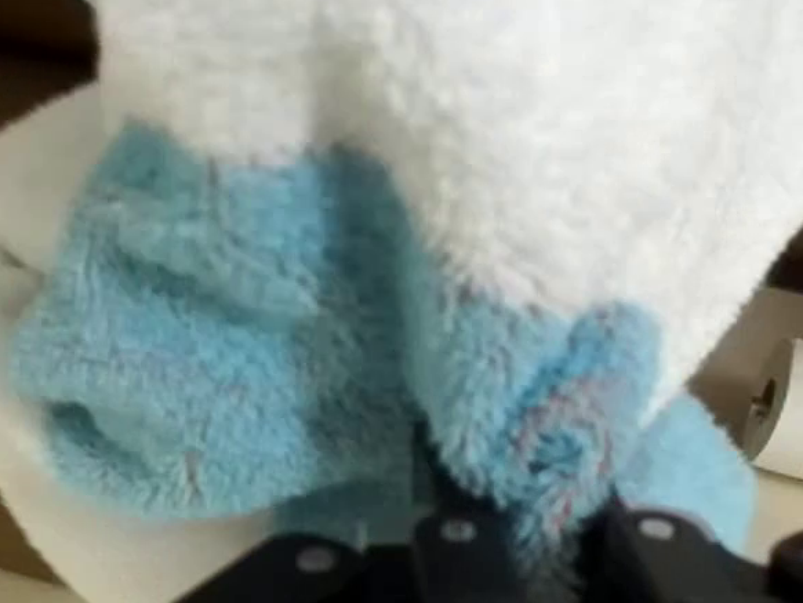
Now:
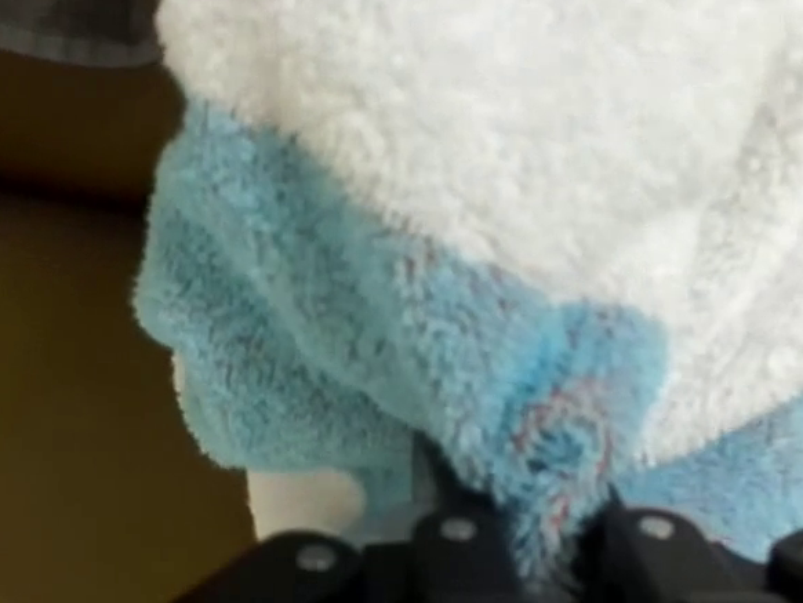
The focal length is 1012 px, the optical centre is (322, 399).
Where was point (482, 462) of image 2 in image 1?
moved
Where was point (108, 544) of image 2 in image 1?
hidden
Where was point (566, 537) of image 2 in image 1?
moved
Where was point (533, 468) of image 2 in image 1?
moved
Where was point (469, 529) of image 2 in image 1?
on the gripper
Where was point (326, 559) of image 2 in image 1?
on the gripper
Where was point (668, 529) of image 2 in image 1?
on the gripper
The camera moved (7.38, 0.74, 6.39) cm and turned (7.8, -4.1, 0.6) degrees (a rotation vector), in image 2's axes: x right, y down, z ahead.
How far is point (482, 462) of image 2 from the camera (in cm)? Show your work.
Match in image 1: it moved, so can't triangulate
Estimated depth ≈ 13.5 cm
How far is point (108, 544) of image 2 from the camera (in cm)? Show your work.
Match in image 1: hidden, so can't triangulate
Estimated depth ≈ 64.0 cm
